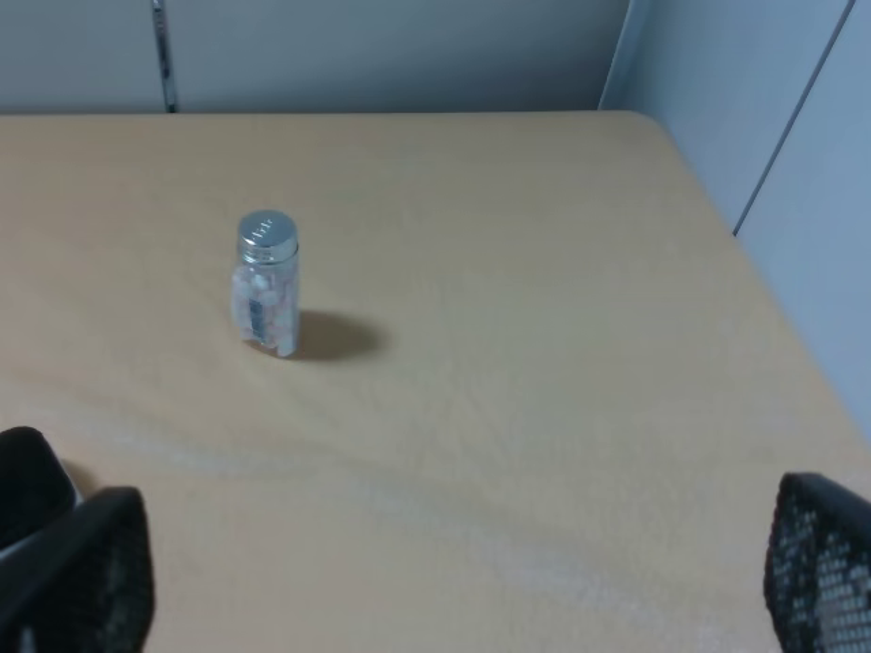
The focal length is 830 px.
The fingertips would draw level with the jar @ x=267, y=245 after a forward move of 0.32 metres.
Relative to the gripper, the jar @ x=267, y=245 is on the left.
